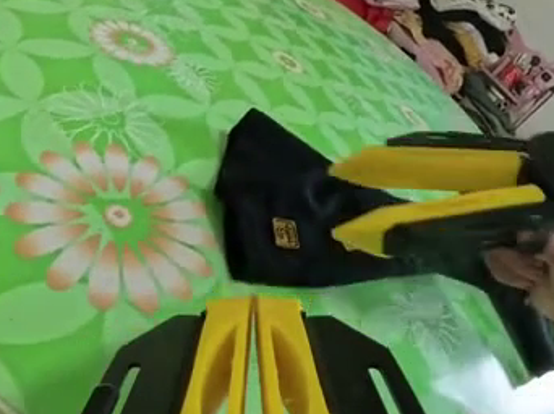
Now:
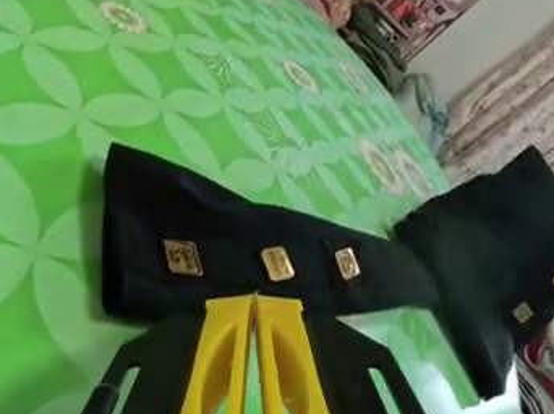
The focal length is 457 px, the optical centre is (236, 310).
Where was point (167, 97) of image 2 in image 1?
[320, 114]
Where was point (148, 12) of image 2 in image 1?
[303, 60]
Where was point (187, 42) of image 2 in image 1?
[330, 83]
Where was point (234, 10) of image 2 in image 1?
[362, 66]
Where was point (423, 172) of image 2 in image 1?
hidden
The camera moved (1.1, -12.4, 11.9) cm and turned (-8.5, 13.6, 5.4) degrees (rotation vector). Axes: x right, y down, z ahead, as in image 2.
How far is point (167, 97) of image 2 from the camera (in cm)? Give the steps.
Same point in image 1: (320, 114)
Lens distortion: too large to triangulate
Estimated depth ≈ 31.0 cm
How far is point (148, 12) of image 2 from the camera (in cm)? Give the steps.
Same point in image 1: (303, 60)
Lens distortion: too large to triangulate
Estimated depth ≈ 35.9 cm
